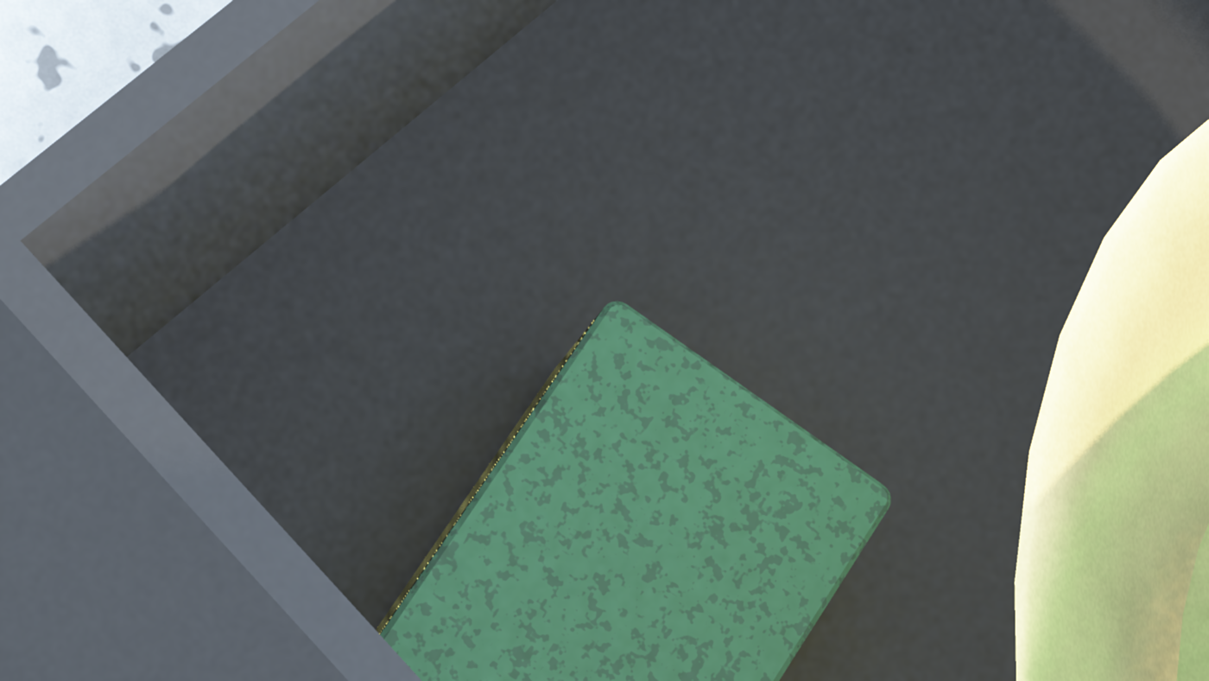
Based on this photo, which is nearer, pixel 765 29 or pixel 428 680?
pixel 428 680

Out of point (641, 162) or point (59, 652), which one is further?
point (641, 162)

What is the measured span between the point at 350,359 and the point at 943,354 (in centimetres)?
11.6

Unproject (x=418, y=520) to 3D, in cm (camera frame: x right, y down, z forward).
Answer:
(-3.4, 3.3, 82.0)

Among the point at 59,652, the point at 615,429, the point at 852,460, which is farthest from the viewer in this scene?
the point at 852,460

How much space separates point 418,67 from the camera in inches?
31.30

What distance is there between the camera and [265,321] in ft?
2.705

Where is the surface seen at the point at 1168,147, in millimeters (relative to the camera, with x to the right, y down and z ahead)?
(112, -38, 884)

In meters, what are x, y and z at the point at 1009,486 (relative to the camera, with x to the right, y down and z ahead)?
(0.077, 0.028, 0.853)

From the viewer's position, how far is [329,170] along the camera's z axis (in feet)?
2.677

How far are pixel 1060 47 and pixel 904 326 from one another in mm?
70

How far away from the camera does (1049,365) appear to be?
863 mm

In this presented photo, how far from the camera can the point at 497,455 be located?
2.657 ft

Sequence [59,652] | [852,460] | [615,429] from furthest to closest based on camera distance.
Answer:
1. [852,460]
2. [615,429]
3. [59,652]

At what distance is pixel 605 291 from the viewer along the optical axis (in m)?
0.844

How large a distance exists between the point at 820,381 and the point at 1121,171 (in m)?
0.079

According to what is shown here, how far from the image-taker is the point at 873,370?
853 mm

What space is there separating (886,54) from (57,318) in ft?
0.908

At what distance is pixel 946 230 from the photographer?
866 millimetres

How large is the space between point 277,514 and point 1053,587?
0.635 feet

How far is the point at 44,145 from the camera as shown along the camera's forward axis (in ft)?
2.714

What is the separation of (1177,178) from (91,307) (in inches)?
7.06
